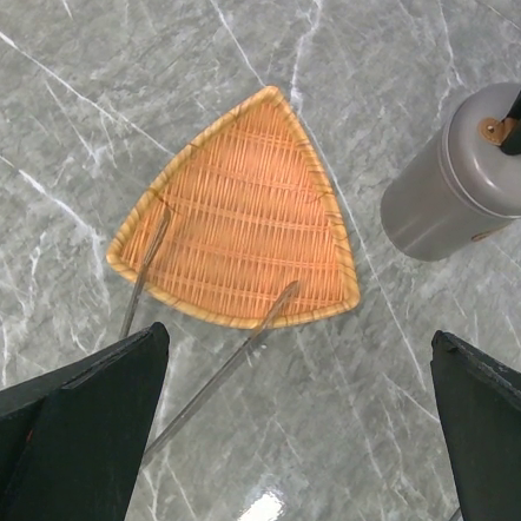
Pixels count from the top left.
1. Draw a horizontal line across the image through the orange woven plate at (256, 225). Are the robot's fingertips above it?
No.
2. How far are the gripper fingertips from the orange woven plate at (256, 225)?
About 33.1 centimetres.
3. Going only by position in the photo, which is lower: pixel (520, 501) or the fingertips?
Pixel (520, 501).
